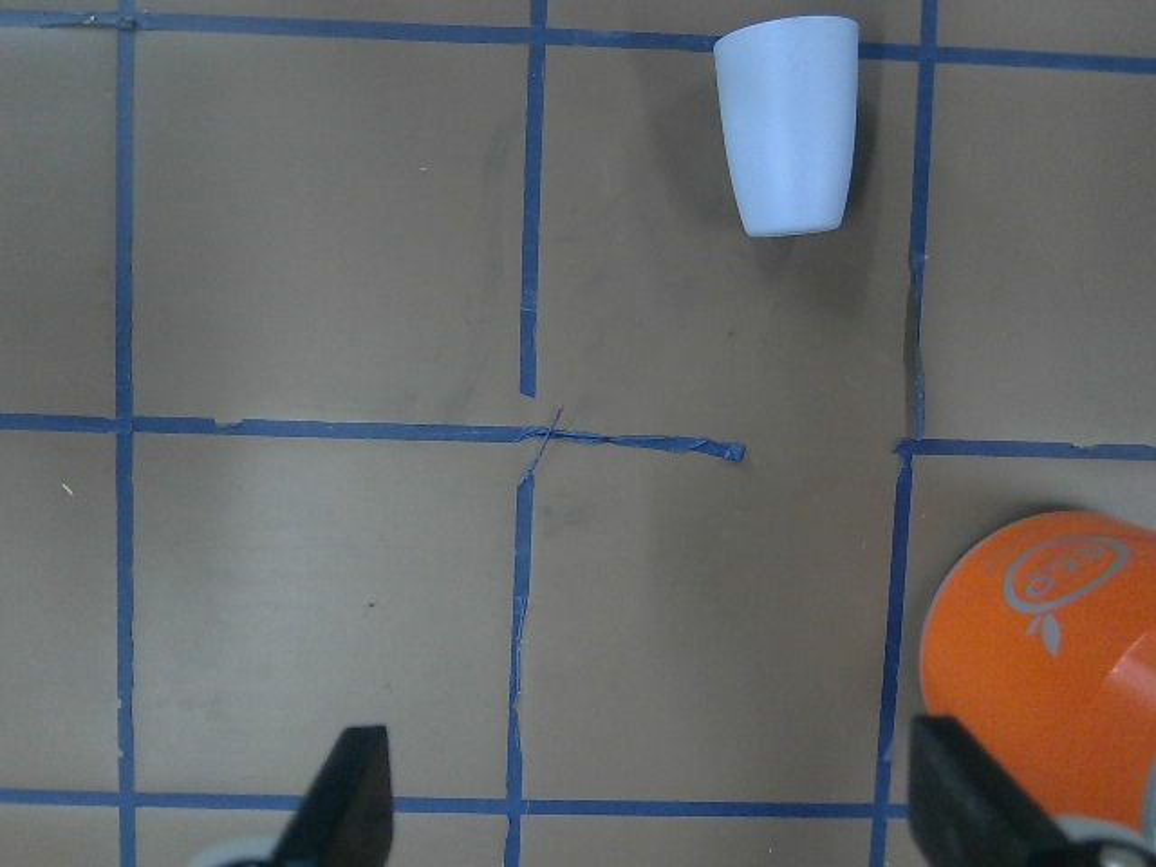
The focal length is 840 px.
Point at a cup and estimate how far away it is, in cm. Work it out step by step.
Position in the image: (788, 71)
Edge pixels: (723, 126), (853, 126)
Size in pixels = 853 - 723 = 130 px
Actual size ≈ 7.0 cm
Depth = focal length * actual size / size in pixels = 840 * 7.0 / 130 = 45.2 cm
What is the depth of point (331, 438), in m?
0.512
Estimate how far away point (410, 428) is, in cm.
51.3
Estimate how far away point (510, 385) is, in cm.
51.3
